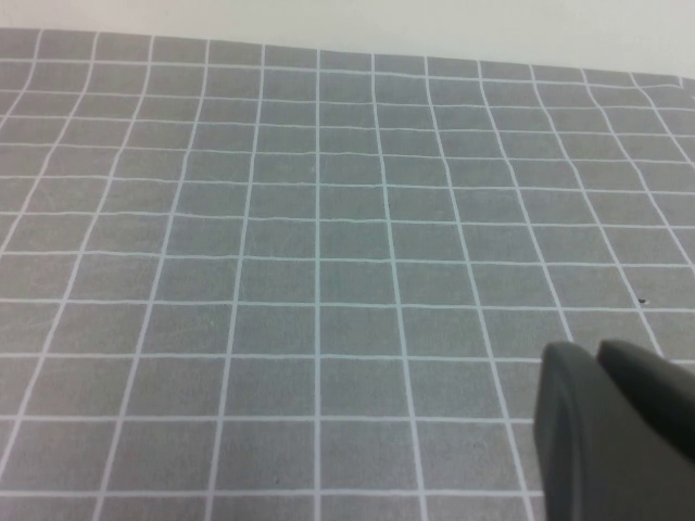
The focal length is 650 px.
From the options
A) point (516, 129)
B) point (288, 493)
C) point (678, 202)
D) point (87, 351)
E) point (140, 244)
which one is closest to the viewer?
point (288, 493)

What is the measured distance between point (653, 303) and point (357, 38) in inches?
11.27

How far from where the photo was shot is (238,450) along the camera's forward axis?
0.244 metres

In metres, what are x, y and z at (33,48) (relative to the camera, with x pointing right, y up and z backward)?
(-0.216, 0.156, -0.468)

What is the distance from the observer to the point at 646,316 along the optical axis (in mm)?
311

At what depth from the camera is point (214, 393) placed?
0.264m

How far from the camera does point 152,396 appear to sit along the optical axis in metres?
0.261

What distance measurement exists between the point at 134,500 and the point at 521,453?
5.61 inches

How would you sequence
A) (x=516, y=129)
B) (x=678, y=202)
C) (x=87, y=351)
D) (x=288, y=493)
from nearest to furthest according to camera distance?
(x=288, y=493) → (x=87, y=351) → (x=678, y=202) → (x=516, y=129)

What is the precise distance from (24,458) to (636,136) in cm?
40.5

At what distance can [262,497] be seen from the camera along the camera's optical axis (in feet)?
0.758

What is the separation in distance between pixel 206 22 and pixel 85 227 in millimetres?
214

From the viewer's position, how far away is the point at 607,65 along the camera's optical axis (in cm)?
50.6

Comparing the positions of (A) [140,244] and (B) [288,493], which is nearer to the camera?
(B) [288,493]

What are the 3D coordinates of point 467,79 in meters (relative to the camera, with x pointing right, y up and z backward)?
(0.094, 0.137, -0.480)

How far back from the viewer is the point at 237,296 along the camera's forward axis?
307 mm

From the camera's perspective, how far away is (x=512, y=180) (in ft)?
1.289

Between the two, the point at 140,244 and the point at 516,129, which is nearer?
the point at 140,244

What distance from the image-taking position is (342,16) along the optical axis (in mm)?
477

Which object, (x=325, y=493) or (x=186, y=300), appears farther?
(x=186, y=300)

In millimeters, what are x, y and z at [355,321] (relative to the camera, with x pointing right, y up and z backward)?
(8, -25, -298)

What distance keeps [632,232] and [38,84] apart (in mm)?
381

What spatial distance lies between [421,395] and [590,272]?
0.124 m
